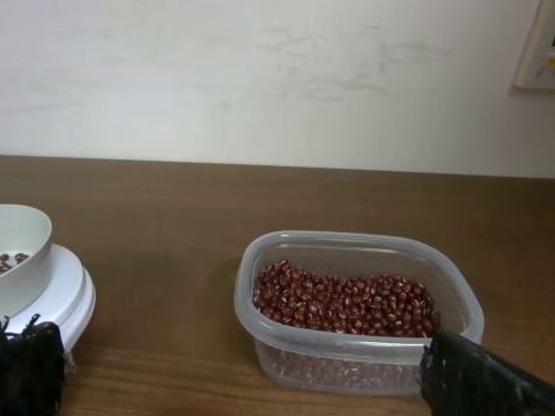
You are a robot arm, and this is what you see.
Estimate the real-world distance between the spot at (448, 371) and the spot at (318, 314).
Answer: 7.7 in
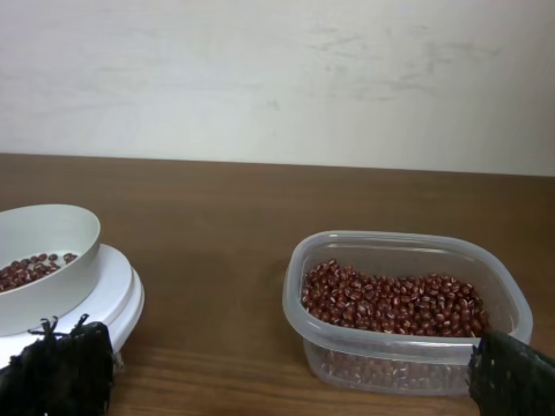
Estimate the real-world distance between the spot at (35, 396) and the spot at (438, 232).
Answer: 17.7 in
